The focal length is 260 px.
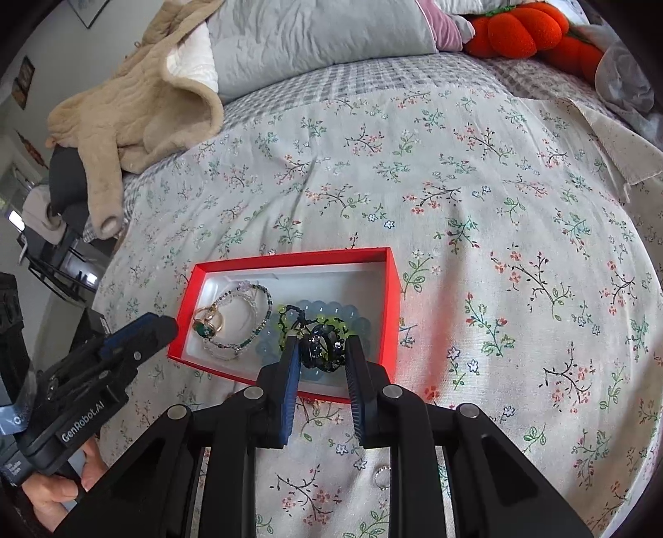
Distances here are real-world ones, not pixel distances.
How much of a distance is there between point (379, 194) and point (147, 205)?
0.611 m

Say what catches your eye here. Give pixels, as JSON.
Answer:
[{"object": "small silver ring", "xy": [382, 476]}]

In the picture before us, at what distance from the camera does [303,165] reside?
346 millimetres

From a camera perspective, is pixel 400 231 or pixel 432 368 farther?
pixel 400 231

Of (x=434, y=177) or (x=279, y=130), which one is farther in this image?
(x=279, y=130)

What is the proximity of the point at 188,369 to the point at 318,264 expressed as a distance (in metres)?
0.190

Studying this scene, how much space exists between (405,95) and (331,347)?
0.360 metres

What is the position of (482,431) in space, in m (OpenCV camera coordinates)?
(0.046, 0.044, 0.055)

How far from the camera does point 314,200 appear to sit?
28.1cm

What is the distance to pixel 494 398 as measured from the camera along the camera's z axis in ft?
0.440

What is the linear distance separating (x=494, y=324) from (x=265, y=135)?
411 mm

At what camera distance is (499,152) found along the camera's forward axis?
234 mm

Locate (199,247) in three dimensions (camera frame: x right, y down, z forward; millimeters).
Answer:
(-178, -46, 330)

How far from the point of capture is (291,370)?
95mm

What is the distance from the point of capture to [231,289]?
220mm

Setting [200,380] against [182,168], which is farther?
[182,168]

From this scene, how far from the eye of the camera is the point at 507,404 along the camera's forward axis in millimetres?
127

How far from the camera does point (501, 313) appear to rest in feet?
0.519
